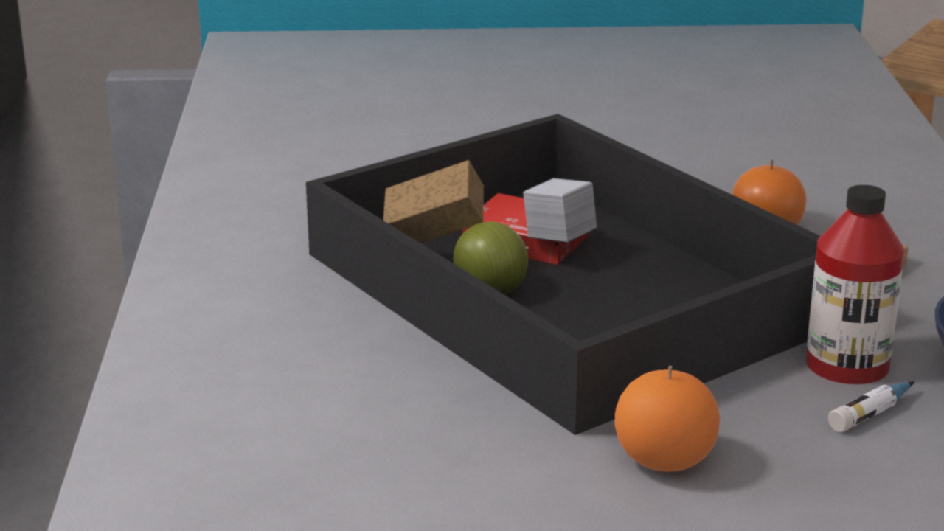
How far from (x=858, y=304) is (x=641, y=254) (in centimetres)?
29.1

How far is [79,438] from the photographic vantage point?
1.309m

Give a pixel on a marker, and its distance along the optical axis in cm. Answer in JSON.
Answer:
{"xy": [866, 406], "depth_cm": 132.0}

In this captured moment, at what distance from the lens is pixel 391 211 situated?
1516mm

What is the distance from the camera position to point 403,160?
1616 mm

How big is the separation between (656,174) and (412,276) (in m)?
0.290

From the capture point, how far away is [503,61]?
6.879 ft

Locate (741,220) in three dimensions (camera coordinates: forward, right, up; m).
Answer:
(1.524, 0.243, 0.041)

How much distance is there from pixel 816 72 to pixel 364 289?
78.3 cm

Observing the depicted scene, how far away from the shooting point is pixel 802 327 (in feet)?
4.707

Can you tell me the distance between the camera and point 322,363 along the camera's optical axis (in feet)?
4.637

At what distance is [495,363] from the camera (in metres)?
1.380

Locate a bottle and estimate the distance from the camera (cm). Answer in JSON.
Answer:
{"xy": [855, 293], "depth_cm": 134.6}

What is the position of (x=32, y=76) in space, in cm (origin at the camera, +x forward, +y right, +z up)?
(457.3, -119.0, 51.3)

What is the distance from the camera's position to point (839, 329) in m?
1.364

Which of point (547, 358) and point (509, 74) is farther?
point (509, 74)

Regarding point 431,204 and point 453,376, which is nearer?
point 453,376

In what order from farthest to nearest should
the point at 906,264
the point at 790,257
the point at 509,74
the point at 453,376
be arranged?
the point at 509,74, the point at 906,264, the point at 790,257, the point at 453,376

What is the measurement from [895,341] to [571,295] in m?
0.286
